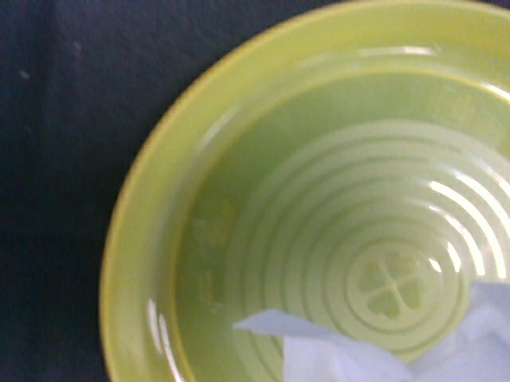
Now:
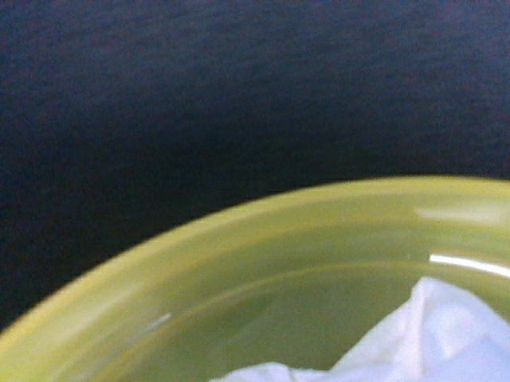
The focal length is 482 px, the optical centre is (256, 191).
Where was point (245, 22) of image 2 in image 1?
out of view
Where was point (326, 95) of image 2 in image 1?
out of view
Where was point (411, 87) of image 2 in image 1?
out of view
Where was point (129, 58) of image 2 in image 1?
out of view
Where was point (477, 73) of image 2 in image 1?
out of view
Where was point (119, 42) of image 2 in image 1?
out of view
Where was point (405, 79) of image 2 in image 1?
out of view
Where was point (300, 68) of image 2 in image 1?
out of view
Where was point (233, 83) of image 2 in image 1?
out of view
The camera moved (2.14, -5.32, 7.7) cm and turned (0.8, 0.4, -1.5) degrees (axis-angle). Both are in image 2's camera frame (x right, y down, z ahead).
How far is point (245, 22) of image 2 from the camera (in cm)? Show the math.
In image 1: out of view, so can't triangulate
Depth ≈ 9.7 cm
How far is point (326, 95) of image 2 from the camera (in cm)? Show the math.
In image 1: out of view, so can't triangulate
Depth ≈ 9.6 cm
